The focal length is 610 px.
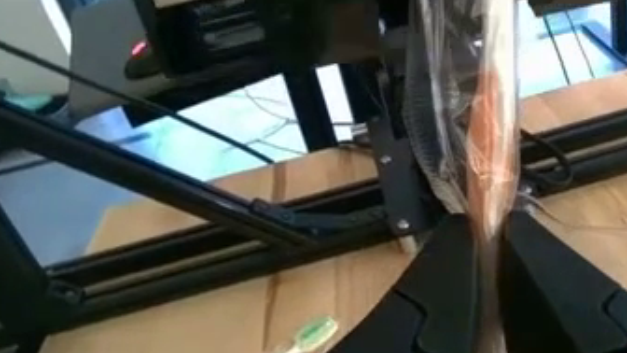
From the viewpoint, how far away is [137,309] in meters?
0.538

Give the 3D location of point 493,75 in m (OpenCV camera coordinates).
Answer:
(0.031, -0.017, 0.099)

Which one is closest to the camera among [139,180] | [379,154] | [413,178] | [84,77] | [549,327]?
[549,327]

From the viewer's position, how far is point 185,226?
1.969ft

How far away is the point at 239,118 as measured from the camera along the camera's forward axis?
2.479 m

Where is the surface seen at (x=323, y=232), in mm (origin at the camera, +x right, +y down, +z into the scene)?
(11, 46, 513)

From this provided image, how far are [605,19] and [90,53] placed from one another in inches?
97.19

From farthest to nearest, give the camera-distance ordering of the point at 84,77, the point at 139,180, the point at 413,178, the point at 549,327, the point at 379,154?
the point at 84,77
the point at 379,154
the point at 413,178
the point at 139,180
the point at 549,327

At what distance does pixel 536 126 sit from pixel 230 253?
30.8cm

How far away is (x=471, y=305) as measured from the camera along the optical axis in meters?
0.068

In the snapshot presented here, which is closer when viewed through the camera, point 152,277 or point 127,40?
point 152,277

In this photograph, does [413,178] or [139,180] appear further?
[413,178]

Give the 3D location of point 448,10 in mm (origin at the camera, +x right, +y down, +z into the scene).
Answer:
(24, -29, 103)

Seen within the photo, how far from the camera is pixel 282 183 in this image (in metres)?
0.634

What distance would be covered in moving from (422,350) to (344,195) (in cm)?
49.3

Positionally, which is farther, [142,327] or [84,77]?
[84,77]

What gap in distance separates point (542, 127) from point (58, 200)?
2.359m

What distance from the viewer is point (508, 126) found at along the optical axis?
98 mm

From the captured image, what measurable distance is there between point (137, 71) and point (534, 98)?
0.499 m

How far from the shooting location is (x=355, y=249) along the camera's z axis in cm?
51.7

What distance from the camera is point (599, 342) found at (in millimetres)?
58

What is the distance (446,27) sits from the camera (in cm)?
10.4

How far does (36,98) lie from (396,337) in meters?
3.599
